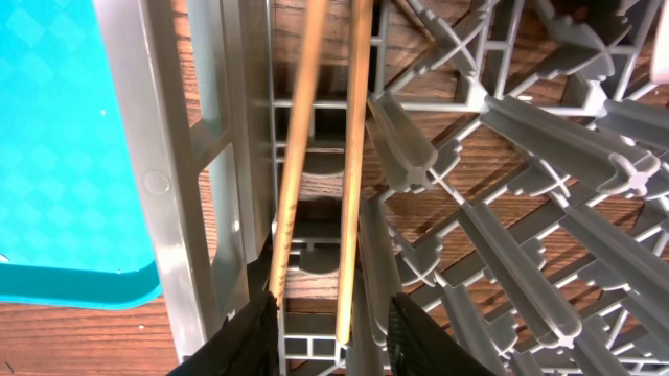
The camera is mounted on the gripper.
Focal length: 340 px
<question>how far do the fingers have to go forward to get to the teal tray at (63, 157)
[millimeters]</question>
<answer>92 millimeters.</answer>
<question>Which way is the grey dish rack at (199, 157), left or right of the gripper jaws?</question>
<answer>Left.</answer>
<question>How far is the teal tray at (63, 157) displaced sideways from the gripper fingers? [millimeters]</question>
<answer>Left 139 millimeters.</answer>
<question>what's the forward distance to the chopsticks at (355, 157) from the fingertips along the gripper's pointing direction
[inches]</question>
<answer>2.5 inches.</answer>
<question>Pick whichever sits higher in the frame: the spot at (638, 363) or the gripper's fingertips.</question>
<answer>The gripper's fingertips.</answer>
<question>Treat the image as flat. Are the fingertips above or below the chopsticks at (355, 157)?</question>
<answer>Below.</answer>
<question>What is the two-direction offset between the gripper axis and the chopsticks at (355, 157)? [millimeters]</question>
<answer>Right 10 millimeters, then up 23 millimeters.</answer>
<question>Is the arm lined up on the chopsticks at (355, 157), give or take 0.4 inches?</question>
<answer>No.</answer>
